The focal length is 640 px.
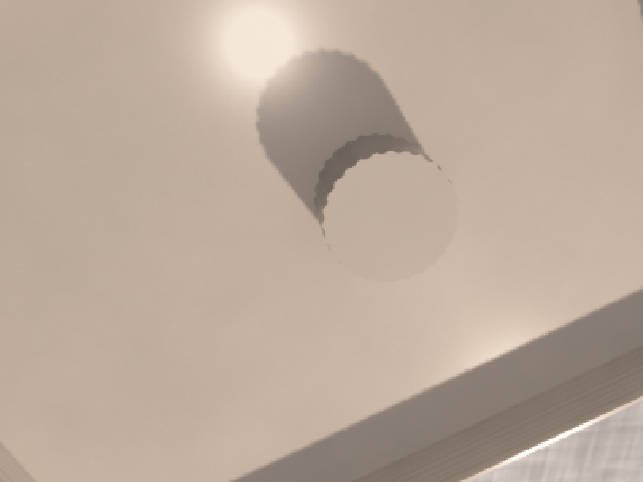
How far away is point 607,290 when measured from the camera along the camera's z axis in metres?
0.265

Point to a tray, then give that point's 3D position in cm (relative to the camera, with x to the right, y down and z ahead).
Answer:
[165,164], at (-5.3, -2.7, 22.5)

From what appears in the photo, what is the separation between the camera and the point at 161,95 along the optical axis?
8.54 inches

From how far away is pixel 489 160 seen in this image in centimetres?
23.8

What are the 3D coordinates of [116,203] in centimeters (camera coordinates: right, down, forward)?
(-7.1, -1.3, 22.9)

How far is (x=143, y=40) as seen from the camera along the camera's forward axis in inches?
8.27

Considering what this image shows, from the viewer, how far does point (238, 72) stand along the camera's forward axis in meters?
0.217

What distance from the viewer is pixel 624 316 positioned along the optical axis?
0.270 meters

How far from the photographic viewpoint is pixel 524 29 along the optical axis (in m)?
0.221

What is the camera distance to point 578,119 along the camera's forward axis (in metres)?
0.235
